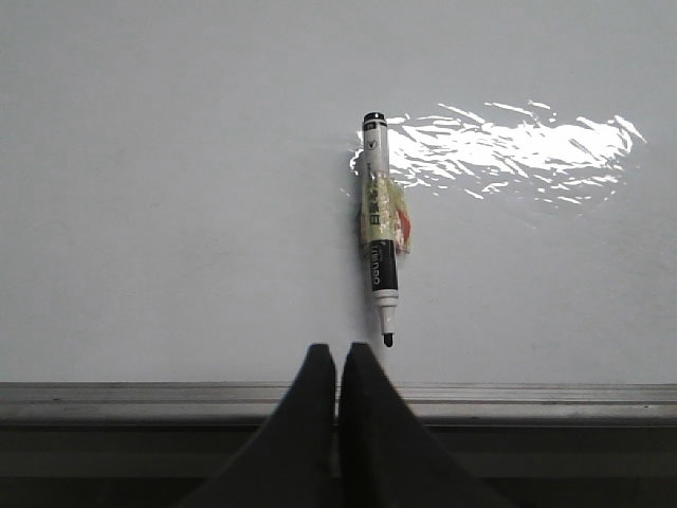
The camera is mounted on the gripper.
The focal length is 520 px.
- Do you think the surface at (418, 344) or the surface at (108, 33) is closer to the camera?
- the surface at (418, 344)
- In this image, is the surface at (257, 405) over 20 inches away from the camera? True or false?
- false
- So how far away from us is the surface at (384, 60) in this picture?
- 14.0 inches
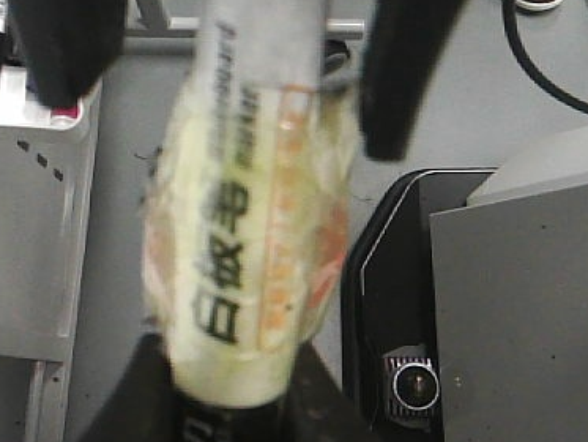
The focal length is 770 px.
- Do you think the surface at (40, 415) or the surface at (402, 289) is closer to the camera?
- the surface at (40, 415)
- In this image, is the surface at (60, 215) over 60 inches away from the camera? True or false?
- false
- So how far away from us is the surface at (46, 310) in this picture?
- 23.4 inches
